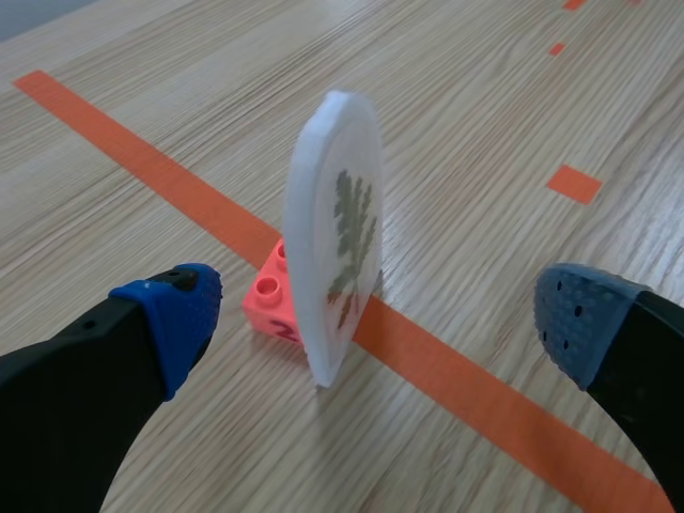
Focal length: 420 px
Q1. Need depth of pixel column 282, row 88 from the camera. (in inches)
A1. 10.0 in

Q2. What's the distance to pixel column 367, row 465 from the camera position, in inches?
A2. 5.2 in

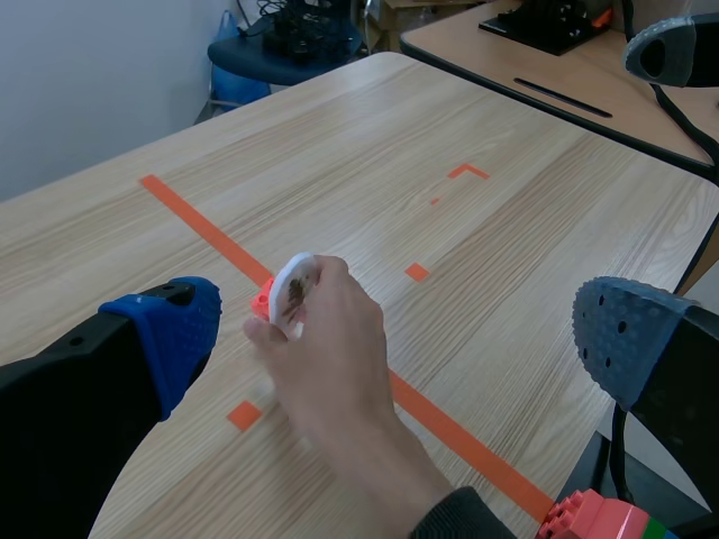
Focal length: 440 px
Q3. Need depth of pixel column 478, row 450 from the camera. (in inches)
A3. 13.1 in

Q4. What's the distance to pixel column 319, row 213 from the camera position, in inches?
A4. 19.8 in

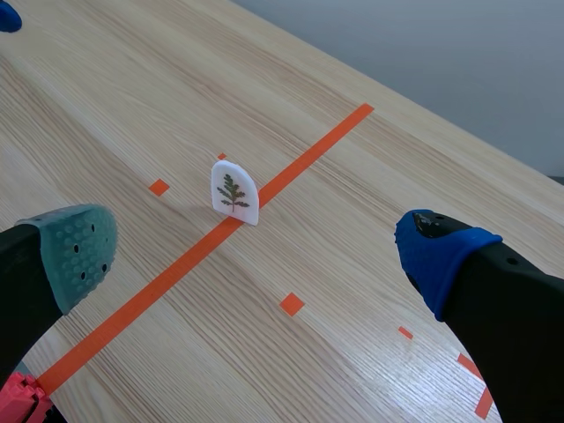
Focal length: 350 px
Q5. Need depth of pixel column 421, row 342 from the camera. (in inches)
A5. 13.9 in

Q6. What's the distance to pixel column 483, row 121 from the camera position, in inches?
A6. 45.9 in

